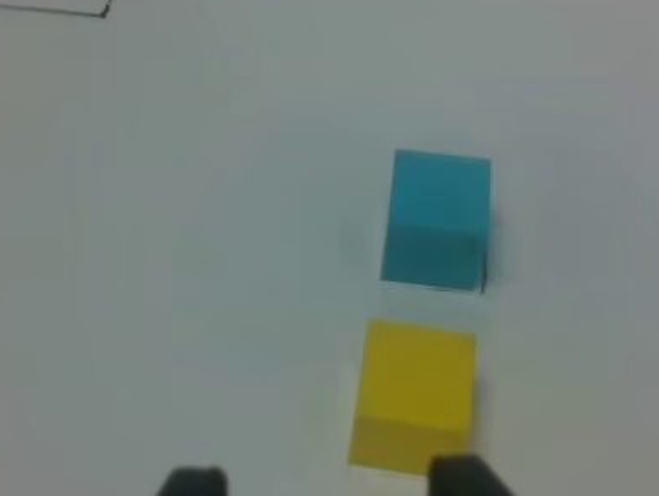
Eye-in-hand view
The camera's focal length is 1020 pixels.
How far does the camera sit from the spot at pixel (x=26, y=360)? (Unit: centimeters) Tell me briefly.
Estimated at 41.1cm.
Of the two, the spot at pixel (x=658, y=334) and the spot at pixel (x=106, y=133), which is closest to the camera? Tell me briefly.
Should be the spot at pixel (x=658, y=334).
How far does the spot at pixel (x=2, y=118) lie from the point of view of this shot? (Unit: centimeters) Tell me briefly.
Around 50.2cm.
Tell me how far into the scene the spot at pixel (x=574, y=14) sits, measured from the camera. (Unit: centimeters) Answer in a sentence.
Its depth is about 56.0cm.
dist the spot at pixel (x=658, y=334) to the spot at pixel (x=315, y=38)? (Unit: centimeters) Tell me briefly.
Just about 23.4cm.
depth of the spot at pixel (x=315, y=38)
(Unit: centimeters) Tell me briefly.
54.5cm, roughly.
